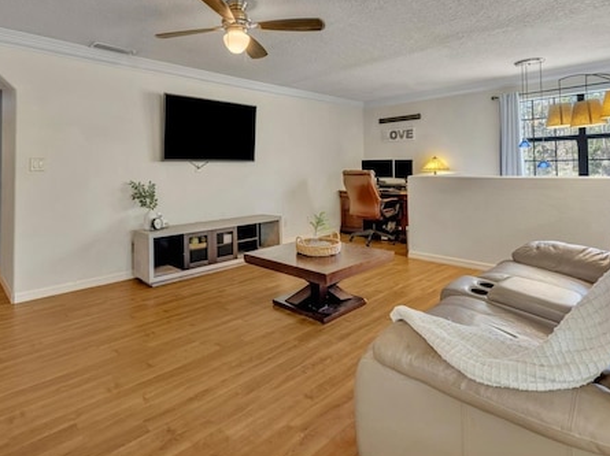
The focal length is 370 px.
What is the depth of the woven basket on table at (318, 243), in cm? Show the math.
Endpoints: (296, 249), (342, 243)
Actual size ~ 37.5 cm
Size in the image = sqrt((342 - 296)**2 + (249 - 243)**2) = 46 px
Distance from the camera = focal length * actual size / size in the image = 370 * 37.5 / 46 = 301.6 cm
